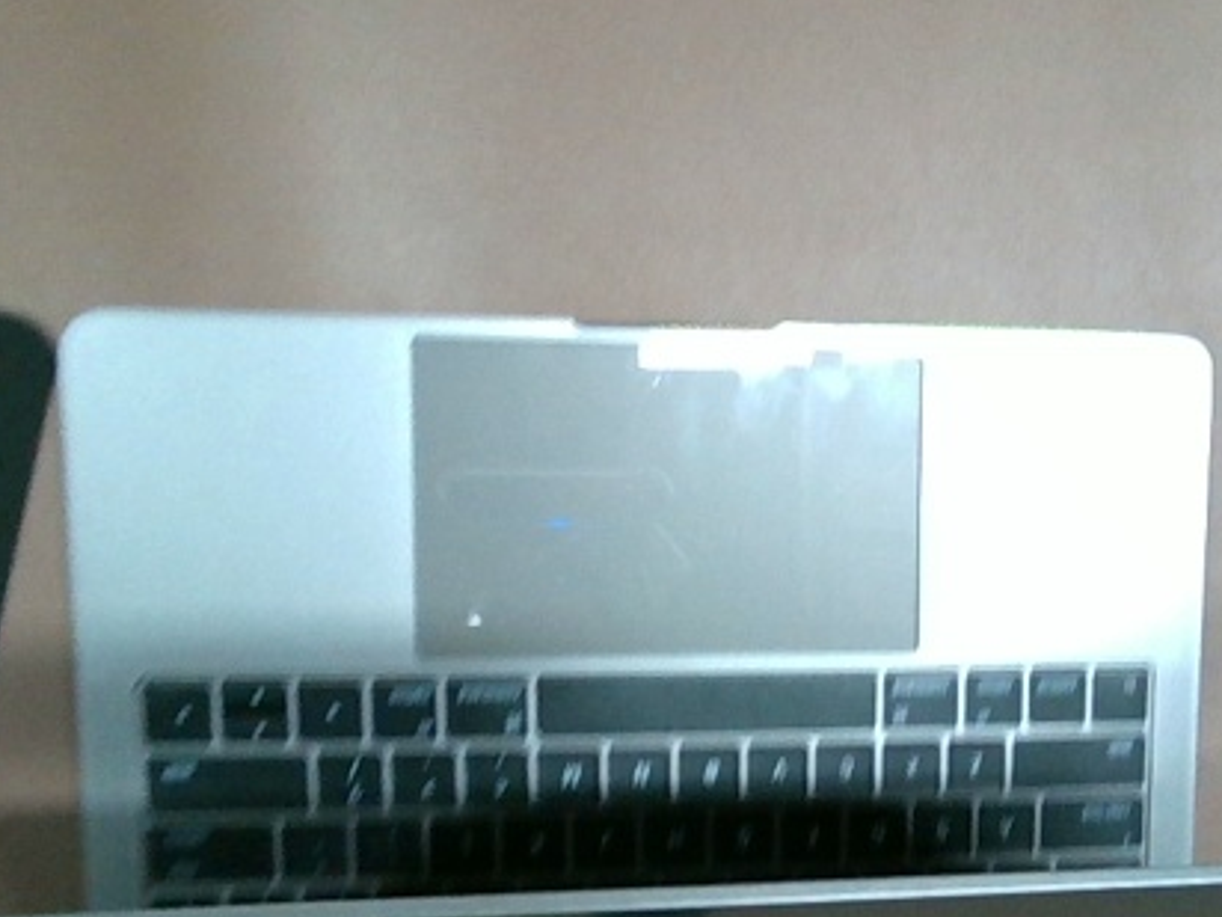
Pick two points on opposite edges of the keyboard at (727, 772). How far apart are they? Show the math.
Physical span ≈ 27.1 cm
Endpoints: (146, 791), (1145, 759)
Span in pixels = √((1145 − 146)² + (791 − 759)²) = 1000 px
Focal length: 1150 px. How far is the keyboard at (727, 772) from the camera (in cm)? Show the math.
Distance = focal length × physical span / span in pixels = 1150 × 27.1 / 1000 = 31.2 cm
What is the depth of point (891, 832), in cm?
32.0
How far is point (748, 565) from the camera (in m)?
0.31
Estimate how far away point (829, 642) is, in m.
0.31
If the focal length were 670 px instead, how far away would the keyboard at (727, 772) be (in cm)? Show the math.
Distance = focal length × physical span / span in pixels = 670 × 27.1 / 1000 = 18.2 cm
